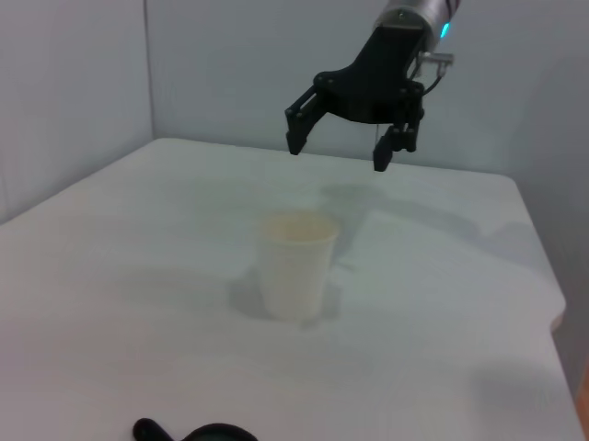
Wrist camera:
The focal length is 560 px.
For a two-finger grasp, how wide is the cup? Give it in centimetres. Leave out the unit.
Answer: 6.0
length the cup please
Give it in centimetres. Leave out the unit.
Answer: 9.5
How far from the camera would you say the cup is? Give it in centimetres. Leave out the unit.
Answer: 46.1
